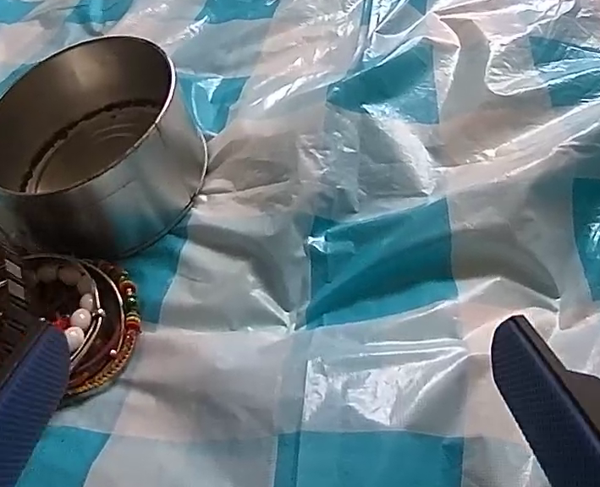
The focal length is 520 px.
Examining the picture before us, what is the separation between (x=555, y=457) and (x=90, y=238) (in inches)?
7.09

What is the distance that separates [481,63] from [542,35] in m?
0.04

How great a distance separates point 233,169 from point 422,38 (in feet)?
0.42

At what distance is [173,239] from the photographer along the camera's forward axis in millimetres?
216

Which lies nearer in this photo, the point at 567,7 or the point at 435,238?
the point at 435,238

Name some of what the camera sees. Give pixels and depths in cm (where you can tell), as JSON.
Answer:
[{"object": "round metal tin", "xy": [92, 157]}, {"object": "blue checked plastic sheet", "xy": [448, 208], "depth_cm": 18.9}]

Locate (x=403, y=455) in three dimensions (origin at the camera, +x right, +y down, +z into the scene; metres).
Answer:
(0.028, 0.057, 0.131)

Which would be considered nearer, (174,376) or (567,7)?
(174,376)

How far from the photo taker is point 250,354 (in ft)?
0.54

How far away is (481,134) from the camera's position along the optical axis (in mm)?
220

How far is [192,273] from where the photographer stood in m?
0.20

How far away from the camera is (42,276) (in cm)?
19.4

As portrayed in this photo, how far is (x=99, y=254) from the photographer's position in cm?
20.8

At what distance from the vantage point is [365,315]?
0.599ft

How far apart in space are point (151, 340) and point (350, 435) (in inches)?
3.37

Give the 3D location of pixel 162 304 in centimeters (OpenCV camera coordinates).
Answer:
(-5.2, 2.4, 19.5)

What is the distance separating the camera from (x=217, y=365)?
6.43 inches

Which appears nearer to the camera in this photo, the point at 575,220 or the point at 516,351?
the point at 516,351
